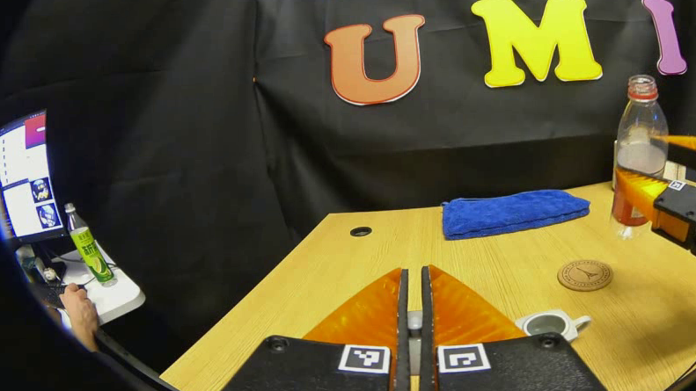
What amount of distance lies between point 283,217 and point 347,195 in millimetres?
232

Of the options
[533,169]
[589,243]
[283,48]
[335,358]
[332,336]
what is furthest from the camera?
[283,48]

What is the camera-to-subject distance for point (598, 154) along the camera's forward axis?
504mm

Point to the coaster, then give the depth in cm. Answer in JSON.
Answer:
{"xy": [585, 275], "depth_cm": 28.5}

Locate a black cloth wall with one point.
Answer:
(165,97)

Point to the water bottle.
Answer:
(636, 150)

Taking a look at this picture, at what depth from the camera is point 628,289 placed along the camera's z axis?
0.213 m

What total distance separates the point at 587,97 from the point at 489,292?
23.43 inches

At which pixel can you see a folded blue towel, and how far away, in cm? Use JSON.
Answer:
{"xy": [515, 214], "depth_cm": 50.1}

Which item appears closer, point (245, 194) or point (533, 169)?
point (533, 169)

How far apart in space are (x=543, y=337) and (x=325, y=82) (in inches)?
32.06

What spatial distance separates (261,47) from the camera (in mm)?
786

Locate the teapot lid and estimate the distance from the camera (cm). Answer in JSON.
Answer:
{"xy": [409, 320], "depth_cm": 10.1}

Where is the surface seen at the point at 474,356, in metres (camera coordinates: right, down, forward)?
(0.033, 0.057, 0.066)

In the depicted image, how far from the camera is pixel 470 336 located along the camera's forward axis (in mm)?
82

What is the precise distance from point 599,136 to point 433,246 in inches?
21.09

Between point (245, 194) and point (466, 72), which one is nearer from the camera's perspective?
point (466, 72)

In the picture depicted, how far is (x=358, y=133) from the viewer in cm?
73.3

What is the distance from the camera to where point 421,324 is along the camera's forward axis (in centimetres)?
9.7

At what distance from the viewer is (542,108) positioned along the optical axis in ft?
1.741

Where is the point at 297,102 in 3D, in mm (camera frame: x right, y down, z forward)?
(-158, -302, 783)

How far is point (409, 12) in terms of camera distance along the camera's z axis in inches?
24.26

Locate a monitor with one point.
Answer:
[26,171]
